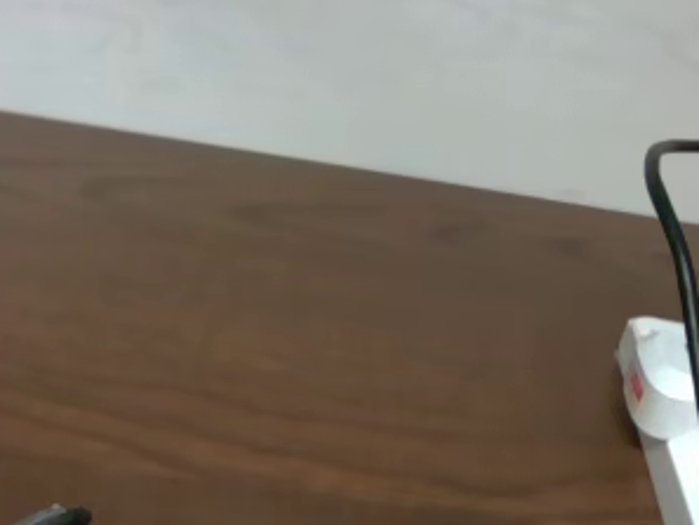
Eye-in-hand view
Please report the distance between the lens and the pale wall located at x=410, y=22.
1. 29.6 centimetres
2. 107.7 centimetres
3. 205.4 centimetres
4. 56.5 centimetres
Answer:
4.
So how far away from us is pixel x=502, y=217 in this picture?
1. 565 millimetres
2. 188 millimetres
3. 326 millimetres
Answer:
1.
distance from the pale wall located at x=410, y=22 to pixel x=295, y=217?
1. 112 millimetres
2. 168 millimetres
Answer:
2.
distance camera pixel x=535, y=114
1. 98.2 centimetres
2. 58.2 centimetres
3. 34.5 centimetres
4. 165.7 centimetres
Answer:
2.
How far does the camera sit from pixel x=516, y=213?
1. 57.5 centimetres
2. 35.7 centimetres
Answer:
1.
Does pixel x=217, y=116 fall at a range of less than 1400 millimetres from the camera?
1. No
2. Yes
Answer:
2.
